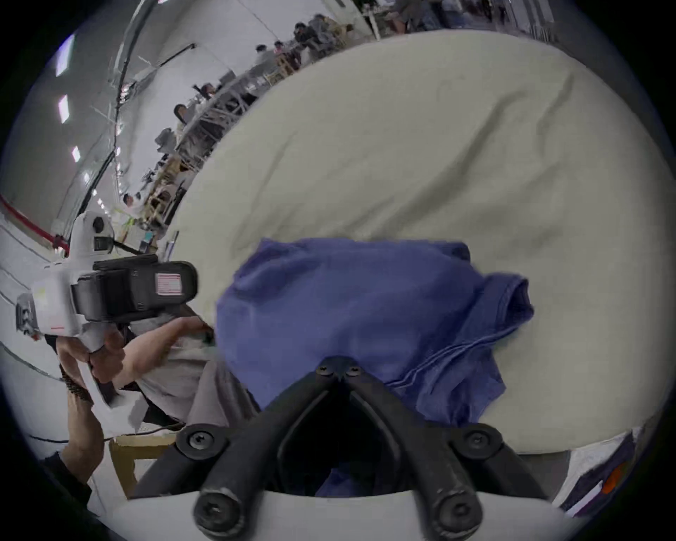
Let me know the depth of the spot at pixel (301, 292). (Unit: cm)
About 12.9 centimetres
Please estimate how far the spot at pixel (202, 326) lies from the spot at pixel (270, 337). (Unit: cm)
About 71.1 centimetres
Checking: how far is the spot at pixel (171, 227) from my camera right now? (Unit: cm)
About 71.5 centimetres
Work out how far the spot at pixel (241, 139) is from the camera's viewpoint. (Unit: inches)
About 23.6 inches
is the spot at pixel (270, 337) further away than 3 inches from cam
Yes
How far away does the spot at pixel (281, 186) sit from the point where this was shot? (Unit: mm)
About 304 millimetres
